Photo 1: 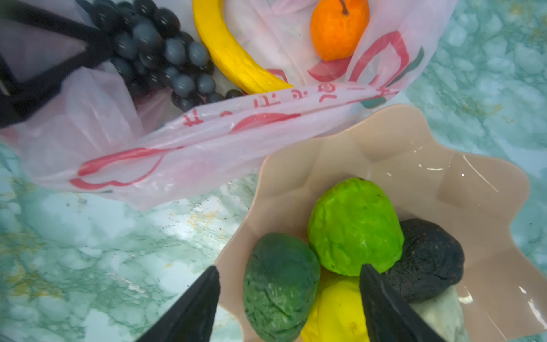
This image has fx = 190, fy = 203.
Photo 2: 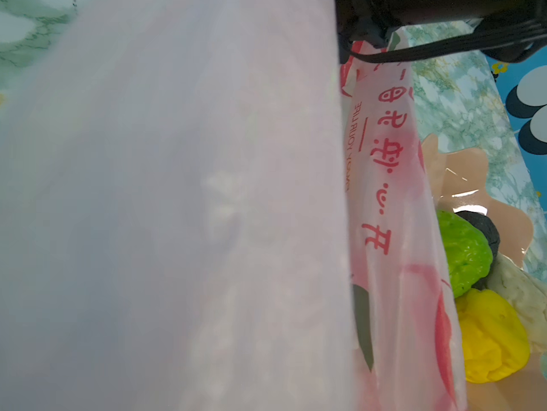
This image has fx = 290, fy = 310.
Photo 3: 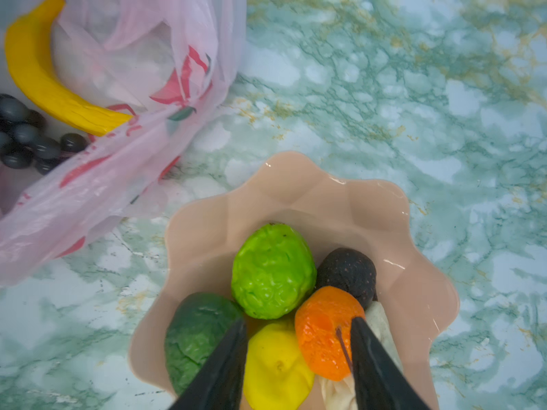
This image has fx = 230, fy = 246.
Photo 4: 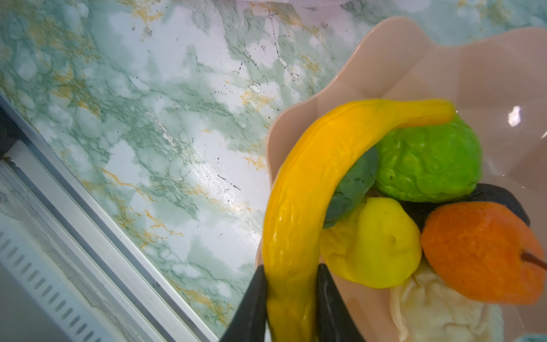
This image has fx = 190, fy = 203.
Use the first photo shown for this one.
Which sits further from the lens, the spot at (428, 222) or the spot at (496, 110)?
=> the spot at (496, 110)
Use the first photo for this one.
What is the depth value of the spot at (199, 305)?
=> 7.1 centimetres
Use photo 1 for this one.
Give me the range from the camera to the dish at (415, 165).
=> 16.8 centimetres
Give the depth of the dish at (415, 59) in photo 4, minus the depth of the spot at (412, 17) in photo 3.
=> -12.0 centimetres
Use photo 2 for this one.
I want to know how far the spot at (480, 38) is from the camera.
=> 12.8 centimetres
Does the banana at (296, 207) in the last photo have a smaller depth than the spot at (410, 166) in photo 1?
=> yes
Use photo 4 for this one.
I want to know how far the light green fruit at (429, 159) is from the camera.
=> 11.8 centimetres
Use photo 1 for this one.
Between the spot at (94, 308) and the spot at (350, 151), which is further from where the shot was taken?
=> the spot at (94, 308)
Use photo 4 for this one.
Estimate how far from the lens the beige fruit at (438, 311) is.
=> 12.1 centimetres
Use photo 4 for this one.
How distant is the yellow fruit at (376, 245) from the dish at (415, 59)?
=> 12.7 centimetres
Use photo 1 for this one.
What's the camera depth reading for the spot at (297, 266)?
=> 12.8 centimetres
